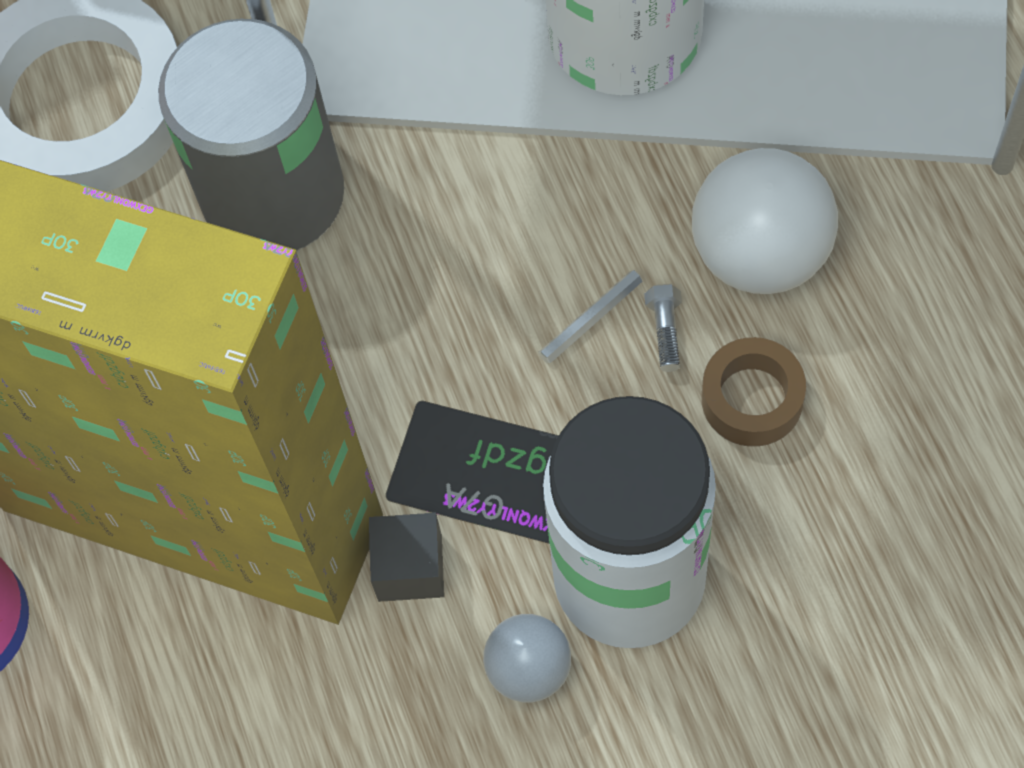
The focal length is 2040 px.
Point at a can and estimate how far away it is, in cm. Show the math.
Pixel: (253, 131)
Edges: (179, 157), (327, 117)
Apparent span = √((327 − 179)² + (157 − 117)²) = 153 px
Actual span ≈ 7.2 cm
Depth = focal length × actual span / apparent span = 2040 × 7.2 / 153 = 96.0 cm
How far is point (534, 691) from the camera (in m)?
0.906
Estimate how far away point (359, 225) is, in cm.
103.6
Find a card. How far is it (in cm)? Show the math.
Pixel: (474, 470)
Edges: (466, 521), (493, 418)
Apparent span = √((493 − 466)² + (521 − 418)²) = 106 px
Actual span ≈ 5.3 cm
Depth = focal length × actual span / apparent span = 2040 × 5.3 / 106 = 102.0 cm
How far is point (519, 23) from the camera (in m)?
1.071
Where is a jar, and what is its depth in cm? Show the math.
Pixel: (629, 520)
Edges: (547, 522), (711, 522)
Apparent span = 711 − 547 = 164 px
Actual span ≈ 6.7 cm
Depth = focal length × actual span / apparent span = 2040 × 6.7 / 164 = 83.3 cm
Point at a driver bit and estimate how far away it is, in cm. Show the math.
Pixel: (590, 316)
Edges: (543, 358), (638, 274)
Apparent span = √((638 − 543)² + (358 − 274)²) = 127 px
Actual span ≈ 6.5 cm
Depth = focal length × actual span / apparent span = 2040 × 6.5 / 127 = 104.4 cm
